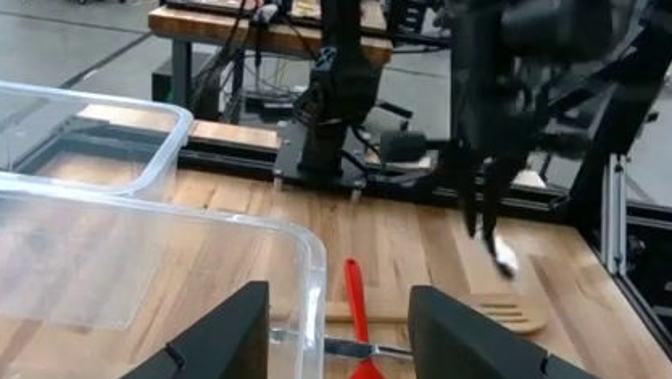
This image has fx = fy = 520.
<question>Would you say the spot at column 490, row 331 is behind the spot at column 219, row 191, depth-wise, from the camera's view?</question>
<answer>no</answer>
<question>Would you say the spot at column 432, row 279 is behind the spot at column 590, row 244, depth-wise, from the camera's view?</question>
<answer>no</answer>
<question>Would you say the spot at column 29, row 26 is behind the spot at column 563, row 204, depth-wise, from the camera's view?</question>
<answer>yes</answer>
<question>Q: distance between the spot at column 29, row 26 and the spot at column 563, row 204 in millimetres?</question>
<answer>I get 4393 mm.</answer>
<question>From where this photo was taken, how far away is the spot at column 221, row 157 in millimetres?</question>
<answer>740 mm, roughly.</answer>
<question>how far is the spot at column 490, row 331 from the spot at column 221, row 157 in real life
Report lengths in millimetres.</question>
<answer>Roughly 687 mm.</answer>
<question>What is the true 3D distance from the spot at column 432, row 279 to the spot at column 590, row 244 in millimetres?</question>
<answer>Somewhere around 271 mm.</answer>
